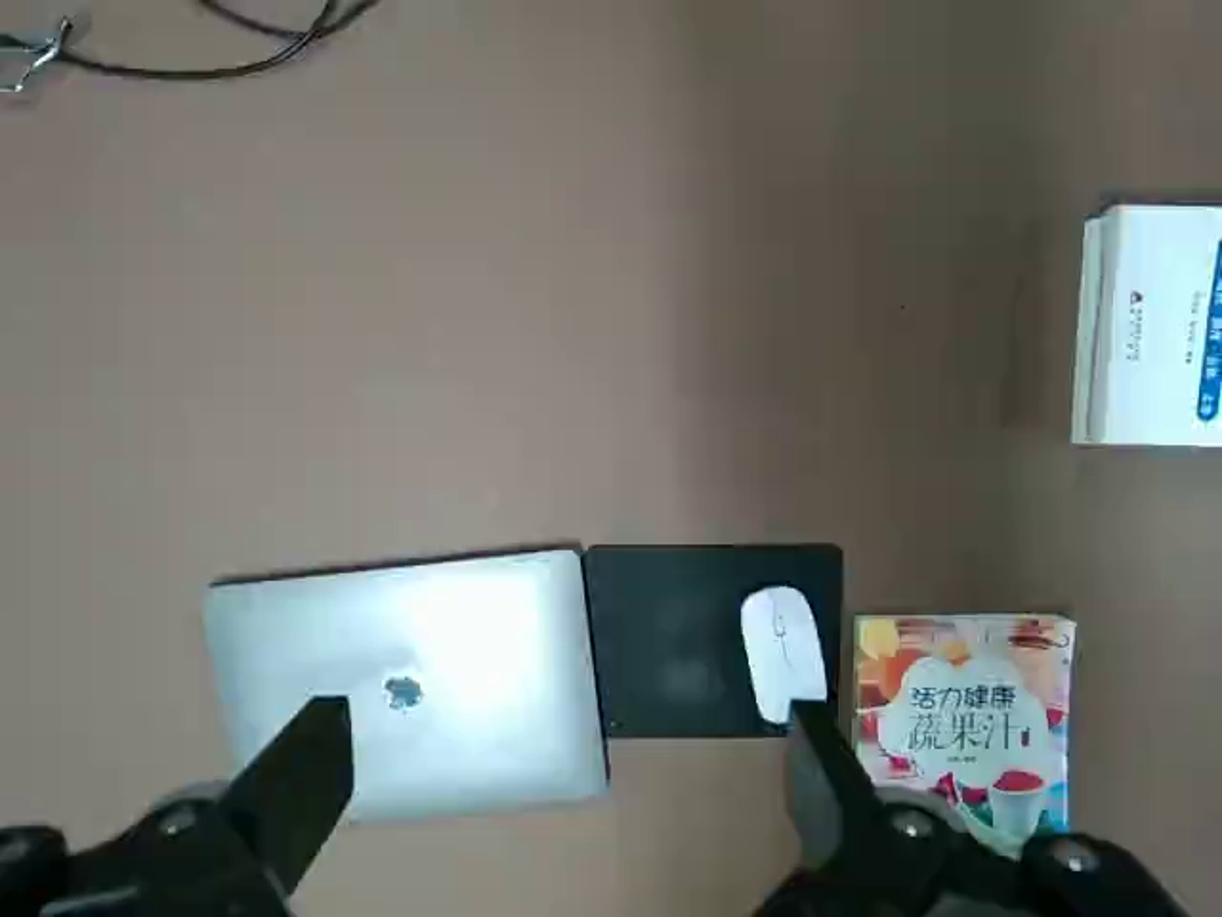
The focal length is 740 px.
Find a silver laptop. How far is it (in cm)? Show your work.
Location: (461, 660)
Endpoints: (222, 710), (592, 673)
Span in pixels = sqrt((592 - 222)**2 + (710 - 673)**2) = 372 px
Real span ~ 30.6 cm
Depth = focal length * real span / span in pixels = 740 * 30.6 / 372 = 60.9 cm
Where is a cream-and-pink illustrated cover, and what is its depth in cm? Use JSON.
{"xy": [961, 721], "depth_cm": 59.9}
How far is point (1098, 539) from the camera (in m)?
0.597
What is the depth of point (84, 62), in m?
0.547
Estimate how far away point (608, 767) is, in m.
0.617
